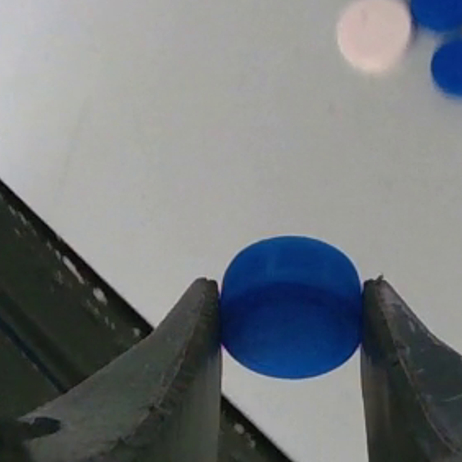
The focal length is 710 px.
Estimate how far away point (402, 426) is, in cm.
7.3
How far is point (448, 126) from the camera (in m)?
0.357
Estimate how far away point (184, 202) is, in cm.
39.9
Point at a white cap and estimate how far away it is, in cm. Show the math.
Position in the image: (374, 25)
Endpoints: (338, 31), (412, 31)
Apparent size = 412 - 338 = 74 px
Actual size ≈ 3.8 cm
Distance = focal length · actual size / apparent size = 710 · 3.8 / 74 = 36.5 cm
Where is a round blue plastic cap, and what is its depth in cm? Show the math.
Position in the image: (292, 285)
Endpoints: (290, 236), (290, 377)
Apparent size = 377 - 236 = 141 px
Actual size ≈ 2.8 cm
Distance = focal length · actual size / apparent size = 710 · 2.8 / 141 = 14.1 cm
